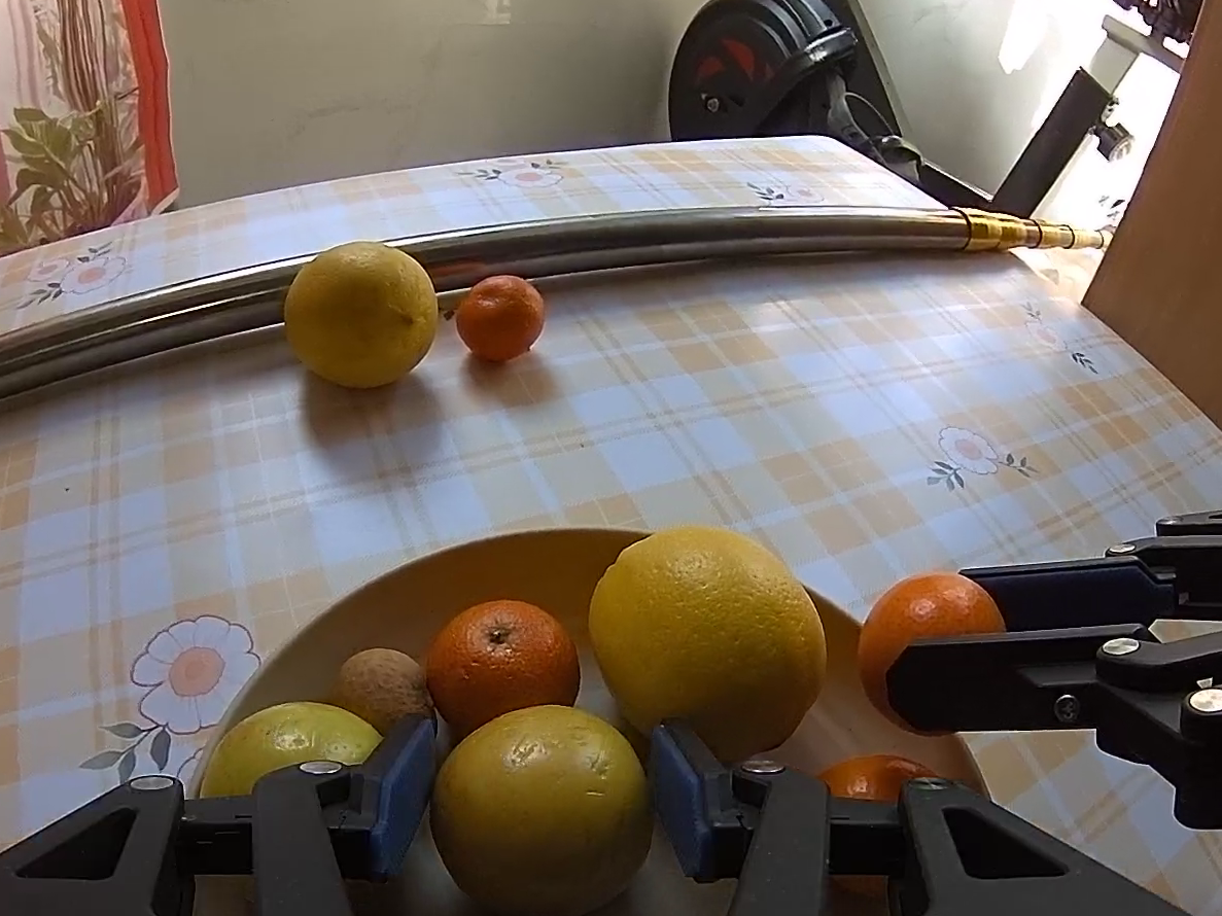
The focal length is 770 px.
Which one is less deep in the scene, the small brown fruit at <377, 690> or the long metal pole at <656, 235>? small brown fruit
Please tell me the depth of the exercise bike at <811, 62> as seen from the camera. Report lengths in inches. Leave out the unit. 37.1
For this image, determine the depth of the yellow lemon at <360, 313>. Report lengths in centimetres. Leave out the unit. 25.7
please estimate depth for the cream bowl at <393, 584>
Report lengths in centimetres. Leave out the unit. 20.0
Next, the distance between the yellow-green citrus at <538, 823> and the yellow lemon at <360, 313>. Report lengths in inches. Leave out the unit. 7.5
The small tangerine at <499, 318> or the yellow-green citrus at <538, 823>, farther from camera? small tangerine
